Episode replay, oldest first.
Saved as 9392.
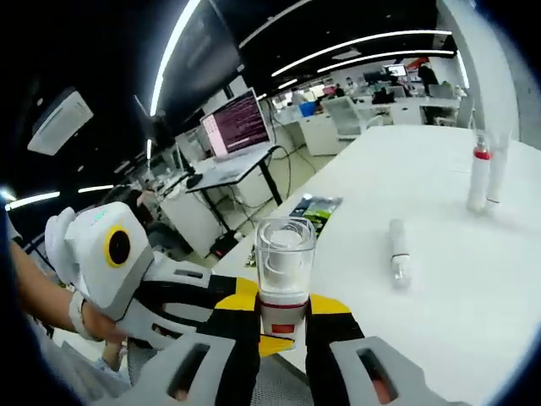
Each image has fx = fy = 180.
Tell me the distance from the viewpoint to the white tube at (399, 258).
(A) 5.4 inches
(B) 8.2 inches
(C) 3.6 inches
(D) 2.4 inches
B
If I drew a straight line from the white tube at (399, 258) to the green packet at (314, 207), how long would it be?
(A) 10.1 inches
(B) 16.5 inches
A
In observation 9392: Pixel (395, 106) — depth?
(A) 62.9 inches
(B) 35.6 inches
A
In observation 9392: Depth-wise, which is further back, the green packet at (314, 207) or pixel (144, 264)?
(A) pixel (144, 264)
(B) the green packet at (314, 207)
B
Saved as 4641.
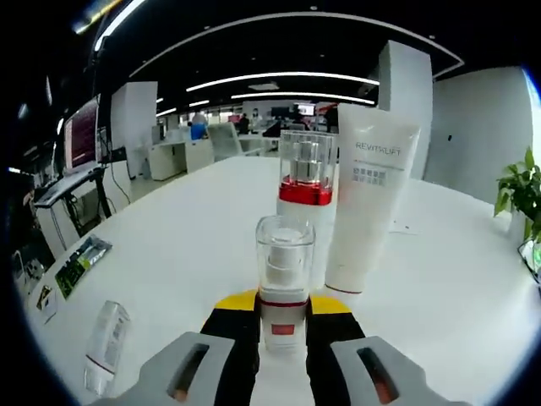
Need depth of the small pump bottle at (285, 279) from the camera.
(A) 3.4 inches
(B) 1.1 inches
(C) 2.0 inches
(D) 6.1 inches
A
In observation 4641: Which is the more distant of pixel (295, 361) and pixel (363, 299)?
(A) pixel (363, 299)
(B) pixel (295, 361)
A
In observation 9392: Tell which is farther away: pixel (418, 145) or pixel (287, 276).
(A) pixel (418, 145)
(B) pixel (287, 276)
A
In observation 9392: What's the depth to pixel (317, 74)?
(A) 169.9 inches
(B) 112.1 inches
A
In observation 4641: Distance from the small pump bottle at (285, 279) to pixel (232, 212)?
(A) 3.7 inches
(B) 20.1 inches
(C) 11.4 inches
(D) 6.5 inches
C
